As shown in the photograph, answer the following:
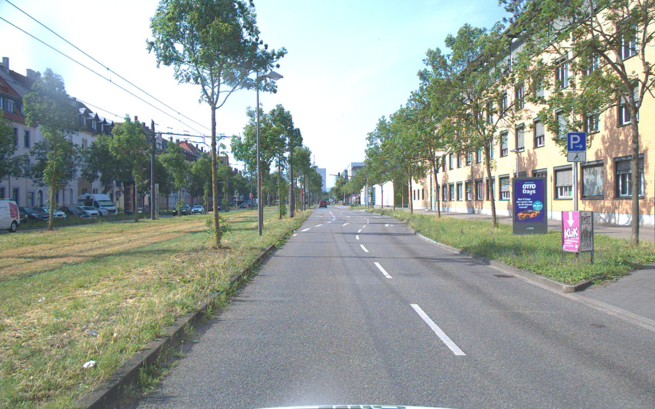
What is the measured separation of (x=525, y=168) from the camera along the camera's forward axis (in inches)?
1633

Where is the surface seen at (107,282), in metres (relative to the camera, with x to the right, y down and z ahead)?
(-4.11, 1.41, 10.05)

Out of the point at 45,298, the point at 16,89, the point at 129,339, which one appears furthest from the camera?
the point at 16,89

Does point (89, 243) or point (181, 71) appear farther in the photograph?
point (89, 243)

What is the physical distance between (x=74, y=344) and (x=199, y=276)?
5.09 meters

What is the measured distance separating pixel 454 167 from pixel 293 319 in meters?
58.2

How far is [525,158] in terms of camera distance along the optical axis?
41.3 metres

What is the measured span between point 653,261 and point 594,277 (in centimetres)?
372

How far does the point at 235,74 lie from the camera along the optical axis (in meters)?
17.3

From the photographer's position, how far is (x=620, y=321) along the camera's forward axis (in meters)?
7.61

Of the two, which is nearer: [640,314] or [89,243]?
[640,314]

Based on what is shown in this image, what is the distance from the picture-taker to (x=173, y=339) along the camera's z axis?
5.74 meters

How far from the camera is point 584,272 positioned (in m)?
11.0

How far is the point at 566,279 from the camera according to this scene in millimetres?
10425

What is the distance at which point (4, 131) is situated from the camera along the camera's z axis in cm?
4134

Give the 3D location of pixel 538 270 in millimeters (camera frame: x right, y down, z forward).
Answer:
(4412, 1423, 11801)

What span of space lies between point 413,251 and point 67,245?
13158 mm

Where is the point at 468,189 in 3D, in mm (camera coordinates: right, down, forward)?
(14578, -1208, 58986)

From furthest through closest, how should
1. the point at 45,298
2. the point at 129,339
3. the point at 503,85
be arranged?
the point at 503,85 > the point at 45,298 > the point at 129,339

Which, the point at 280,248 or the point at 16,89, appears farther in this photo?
the point at 16,89

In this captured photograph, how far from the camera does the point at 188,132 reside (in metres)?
47.6

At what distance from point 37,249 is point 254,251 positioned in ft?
29.2

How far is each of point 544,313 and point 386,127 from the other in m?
49.7
